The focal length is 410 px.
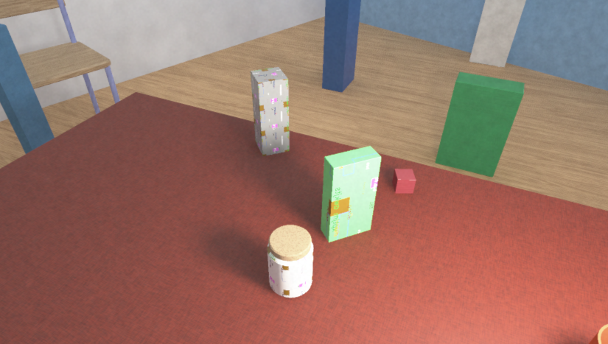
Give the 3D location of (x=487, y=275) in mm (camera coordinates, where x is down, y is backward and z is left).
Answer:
(184, -723, -327)

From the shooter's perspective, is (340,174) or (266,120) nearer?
(340,174)

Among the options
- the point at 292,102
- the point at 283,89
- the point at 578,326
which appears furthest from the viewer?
the point at 292,102

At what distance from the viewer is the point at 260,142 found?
3.282 feet

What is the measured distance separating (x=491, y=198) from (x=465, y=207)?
0.073 meters

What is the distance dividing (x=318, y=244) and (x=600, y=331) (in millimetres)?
441

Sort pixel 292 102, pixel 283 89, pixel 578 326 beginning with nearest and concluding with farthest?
pixel 578 326 < pixel 283 89 < pixel 292 102

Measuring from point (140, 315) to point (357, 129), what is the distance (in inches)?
75.62

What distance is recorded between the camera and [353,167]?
0.690 metres

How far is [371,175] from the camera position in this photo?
719mm

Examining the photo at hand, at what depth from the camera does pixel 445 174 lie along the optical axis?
0.957 meters

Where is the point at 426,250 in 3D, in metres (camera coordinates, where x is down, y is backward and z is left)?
(0.149, -0.767, -0.231)

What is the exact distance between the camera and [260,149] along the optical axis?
3.346 feet

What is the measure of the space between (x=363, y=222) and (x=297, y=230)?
18.1 centimetres

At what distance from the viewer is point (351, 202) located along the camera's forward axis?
0.739 m

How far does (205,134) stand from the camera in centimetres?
108.7

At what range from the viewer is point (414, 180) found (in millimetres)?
876

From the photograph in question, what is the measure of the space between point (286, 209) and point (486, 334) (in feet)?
1.403

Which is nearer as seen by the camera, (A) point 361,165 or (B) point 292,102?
(A) point 361,165

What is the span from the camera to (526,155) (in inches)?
87.23

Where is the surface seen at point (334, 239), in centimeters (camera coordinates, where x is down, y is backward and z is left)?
(13.1, -78.4, -6.0)

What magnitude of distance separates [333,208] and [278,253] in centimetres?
15.4
